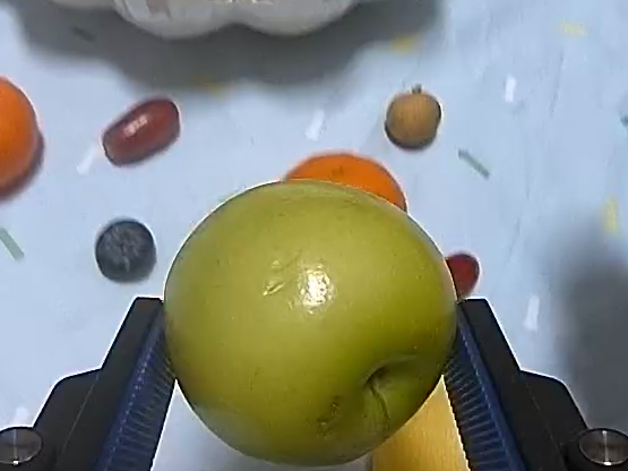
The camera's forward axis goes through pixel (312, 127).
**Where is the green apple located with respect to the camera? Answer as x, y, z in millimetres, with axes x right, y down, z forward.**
(0, 22, 95)

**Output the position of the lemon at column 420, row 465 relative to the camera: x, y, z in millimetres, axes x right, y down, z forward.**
(31, 89, 175)

